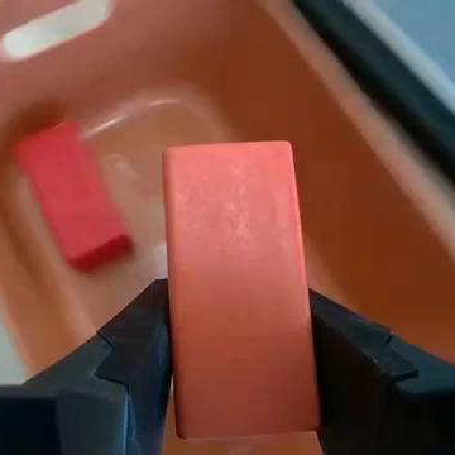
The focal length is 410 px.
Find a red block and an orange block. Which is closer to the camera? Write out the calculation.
Red block: at (56, 162), depth ≈ 18.7 cm
Orange block: at (244, 368), depth ≈ 8.0 cm
Comparison: 8.0 < 18.7
Answer: orange block
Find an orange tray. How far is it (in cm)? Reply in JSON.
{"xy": [194, 71], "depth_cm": 20.8}
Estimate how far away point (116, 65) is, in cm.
19.2
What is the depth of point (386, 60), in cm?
22.1
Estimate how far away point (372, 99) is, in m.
0.219
